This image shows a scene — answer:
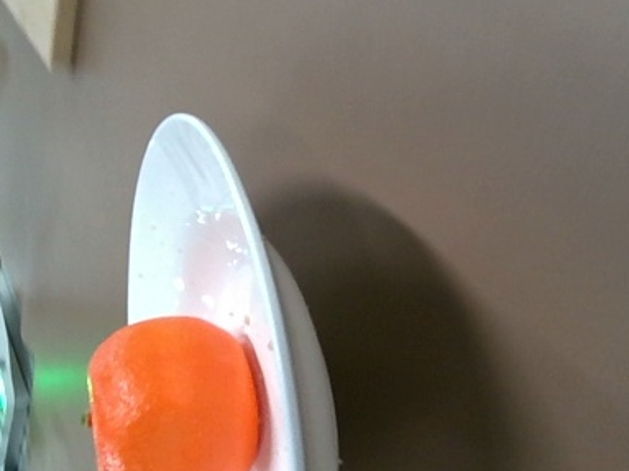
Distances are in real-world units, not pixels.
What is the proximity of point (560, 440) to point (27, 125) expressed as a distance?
0.59 metres

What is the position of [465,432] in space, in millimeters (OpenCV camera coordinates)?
(47, 61, 190)

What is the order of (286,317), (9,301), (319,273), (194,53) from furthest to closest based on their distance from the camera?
1. (9,301)
2. (194,53)
3. (319,273)
4. (286,317)

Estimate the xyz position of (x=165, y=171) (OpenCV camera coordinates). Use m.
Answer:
(-0.058, -0.024, 0.256)

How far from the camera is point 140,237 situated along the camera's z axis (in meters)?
0.28

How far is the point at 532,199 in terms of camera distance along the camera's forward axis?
6.82 inches

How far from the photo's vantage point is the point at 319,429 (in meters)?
0.15

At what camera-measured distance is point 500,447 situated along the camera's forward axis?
0.18 m

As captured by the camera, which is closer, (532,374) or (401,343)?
(532,374)

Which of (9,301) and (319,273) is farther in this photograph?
(9,301)

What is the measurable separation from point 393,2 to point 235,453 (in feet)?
0.54

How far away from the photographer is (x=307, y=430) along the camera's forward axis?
150mm

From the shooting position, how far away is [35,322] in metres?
0.62

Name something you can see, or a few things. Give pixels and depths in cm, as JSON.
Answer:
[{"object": "plate", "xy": [178, 232], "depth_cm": 27.0}, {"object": "orange", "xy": [171, 414], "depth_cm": 21.1}]

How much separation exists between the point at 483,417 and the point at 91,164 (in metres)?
0.37

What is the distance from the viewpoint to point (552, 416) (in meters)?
0.17

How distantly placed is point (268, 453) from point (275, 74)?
0.16 m

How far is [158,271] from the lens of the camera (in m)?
0.28
